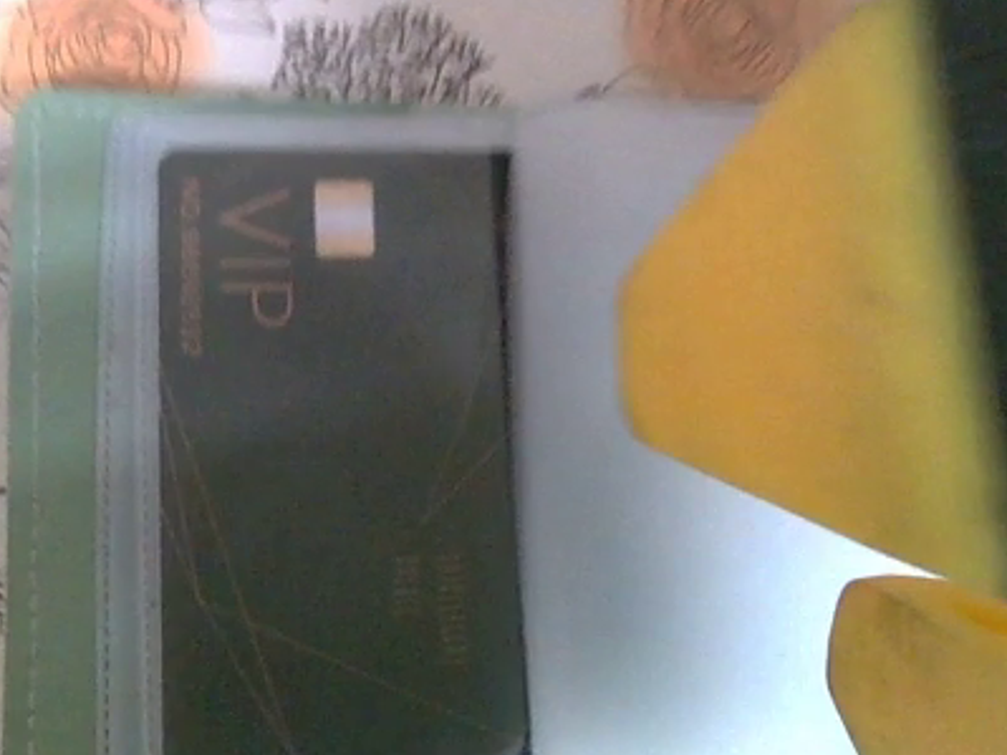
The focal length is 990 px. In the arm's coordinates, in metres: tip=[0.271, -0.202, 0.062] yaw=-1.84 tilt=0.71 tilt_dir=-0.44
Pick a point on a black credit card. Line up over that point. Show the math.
Black credit card: pixel (344, 458)
Spot straight below the gripper: (374, 584)
Gap right in the image ≈ -0.005 m
Gap up in the image ≈ 0.016 m
Image right, in the arm's axes = (cos(yaw), sin(yaw)) = (cos(-1.84), sin(-1.84)) = (-0.266, -0.964)
Image up, in the arm's axes = (-sin(yaw), cos(yaw)) = (0.964, -0.266)
Move = gap right × image right + gap up × image up = -0.005 × (-0.266, -0.964) + 0.016 × (0.964, -0.266) = (0.017, 0.001) m
Target = tip + move = (0.271, -0.202) + (0.017, 0.001) = (0.288, -0.201) m
Length of the move = √(0.017² + 0.001²) = 0.017 m
Lined up before the move (within 0.02 m)? 0.017 < 0.02, so yes
